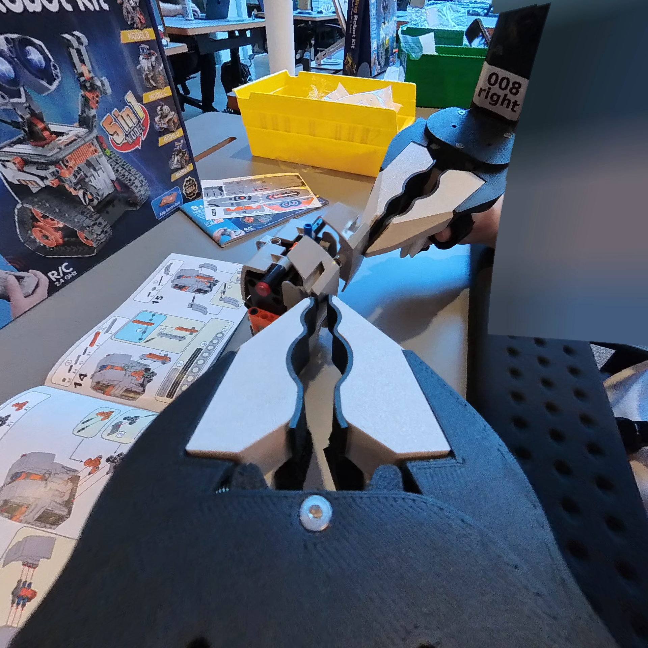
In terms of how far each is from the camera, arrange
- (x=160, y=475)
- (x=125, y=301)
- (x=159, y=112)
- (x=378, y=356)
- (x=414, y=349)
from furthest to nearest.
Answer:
(x=159, y=112) → (x=125, y=301) → (x=414, y=349) → (x=378, y=356) → (x=160, y=475)

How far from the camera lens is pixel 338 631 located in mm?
38

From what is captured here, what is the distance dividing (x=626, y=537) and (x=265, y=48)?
5.033 m

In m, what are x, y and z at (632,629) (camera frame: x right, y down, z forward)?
(0.147, 0.146, 0.129)

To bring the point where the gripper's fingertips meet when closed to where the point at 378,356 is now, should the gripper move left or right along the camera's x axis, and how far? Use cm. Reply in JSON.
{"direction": "right", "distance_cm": 1.9}

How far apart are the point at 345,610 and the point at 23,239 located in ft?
1.202

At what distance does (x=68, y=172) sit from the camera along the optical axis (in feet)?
0.859

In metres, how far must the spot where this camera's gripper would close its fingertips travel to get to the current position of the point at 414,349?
0.139

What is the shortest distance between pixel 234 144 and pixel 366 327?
0.644m

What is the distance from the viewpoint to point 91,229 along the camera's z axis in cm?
29.8

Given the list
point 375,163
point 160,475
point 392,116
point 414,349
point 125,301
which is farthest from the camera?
point 375,163

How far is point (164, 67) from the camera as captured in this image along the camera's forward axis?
0.315 metres

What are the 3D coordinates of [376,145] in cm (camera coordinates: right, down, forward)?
(8.7, -29.4, 44.9)

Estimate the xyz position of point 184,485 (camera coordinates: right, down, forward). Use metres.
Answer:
(-0.030, 0.035, 0.058)

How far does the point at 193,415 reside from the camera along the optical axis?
73 mm

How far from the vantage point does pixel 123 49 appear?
270 mm

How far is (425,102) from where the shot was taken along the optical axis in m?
0.732

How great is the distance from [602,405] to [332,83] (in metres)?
0.683

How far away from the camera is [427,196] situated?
18.4 centimetres

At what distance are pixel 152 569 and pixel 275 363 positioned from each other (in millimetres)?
55

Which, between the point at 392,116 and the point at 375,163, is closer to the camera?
the point at 392,116

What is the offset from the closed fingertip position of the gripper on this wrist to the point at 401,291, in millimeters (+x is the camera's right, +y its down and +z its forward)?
(88, -22, 153)

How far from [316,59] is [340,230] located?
52.83 inches

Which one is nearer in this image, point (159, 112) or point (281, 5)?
point (159, 112)

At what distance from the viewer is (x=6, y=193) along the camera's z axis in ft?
0.747

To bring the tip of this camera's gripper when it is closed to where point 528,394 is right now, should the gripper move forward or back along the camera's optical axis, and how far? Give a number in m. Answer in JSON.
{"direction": "forward", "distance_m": 0.053}

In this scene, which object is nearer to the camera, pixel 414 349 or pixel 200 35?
pixel 414 349
